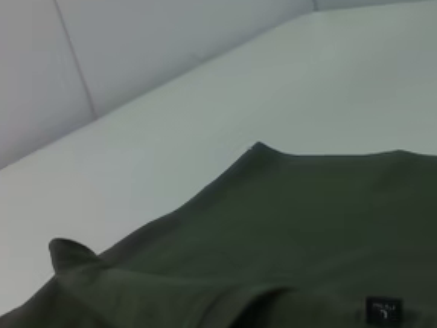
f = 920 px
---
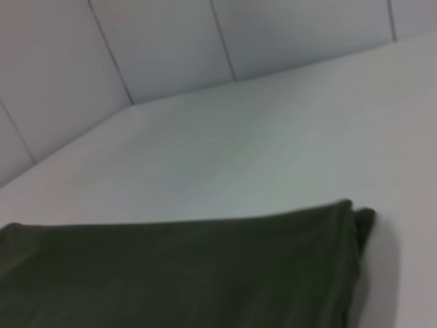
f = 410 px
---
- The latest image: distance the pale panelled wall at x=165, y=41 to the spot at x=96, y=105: 274 millimetres
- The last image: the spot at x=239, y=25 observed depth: 1011 millimetres
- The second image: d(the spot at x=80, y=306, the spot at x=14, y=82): 774 millimetres
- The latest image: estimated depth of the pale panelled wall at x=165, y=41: 1134 millimetres
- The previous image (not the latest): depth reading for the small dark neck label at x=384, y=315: 403 millimetres
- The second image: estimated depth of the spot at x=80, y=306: 404 millimetres
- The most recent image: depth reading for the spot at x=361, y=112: 618 millimetres
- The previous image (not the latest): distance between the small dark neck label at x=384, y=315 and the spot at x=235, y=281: 156 millimetres
